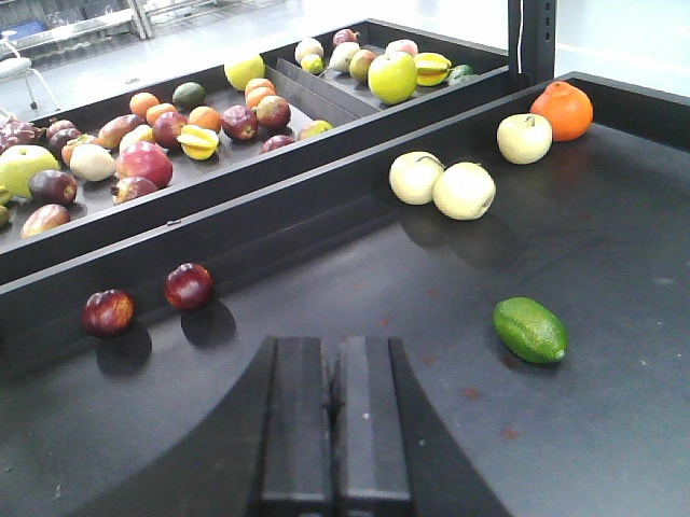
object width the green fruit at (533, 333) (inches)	2
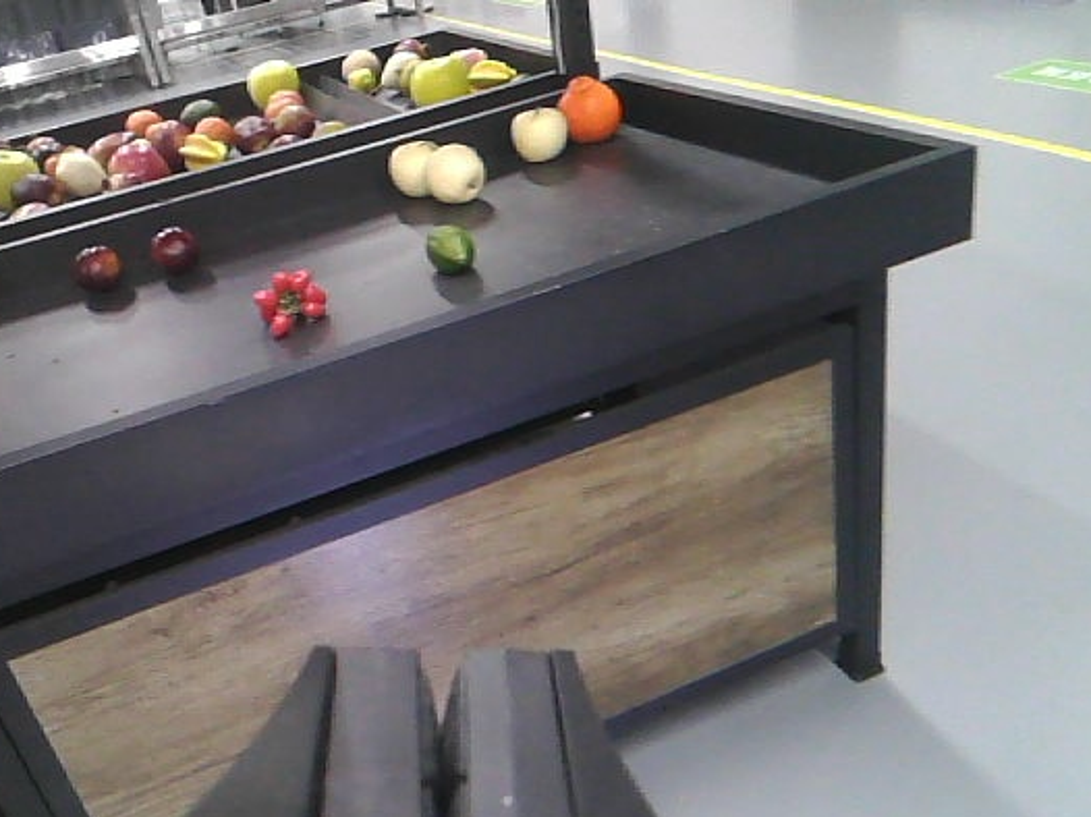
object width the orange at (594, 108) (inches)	3
